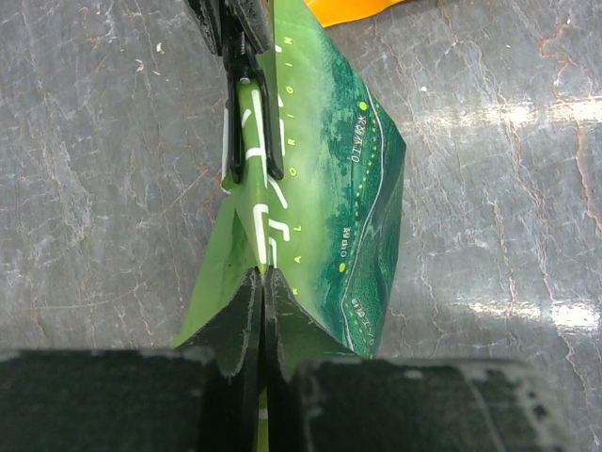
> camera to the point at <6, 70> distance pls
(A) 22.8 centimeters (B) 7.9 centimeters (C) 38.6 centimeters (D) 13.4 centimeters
(C) 38.6 centimeters
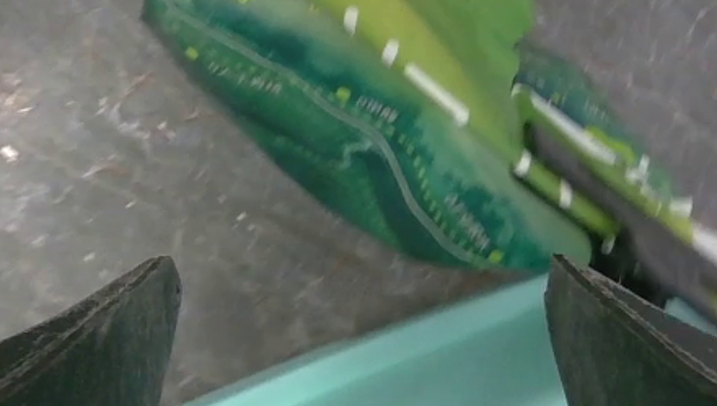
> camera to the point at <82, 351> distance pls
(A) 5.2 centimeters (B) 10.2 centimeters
(B) 10.2 centimeters
